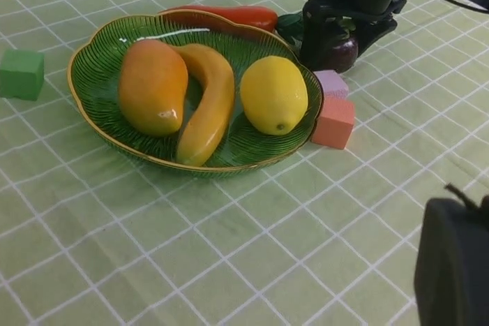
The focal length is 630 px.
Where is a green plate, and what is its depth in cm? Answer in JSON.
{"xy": [251, 150], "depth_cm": 58.9}
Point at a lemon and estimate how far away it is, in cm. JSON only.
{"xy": [273, 84], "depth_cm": 58.3}
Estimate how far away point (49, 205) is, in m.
0.515
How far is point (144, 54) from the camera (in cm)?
60.2
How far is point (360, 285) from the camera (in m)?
0.516
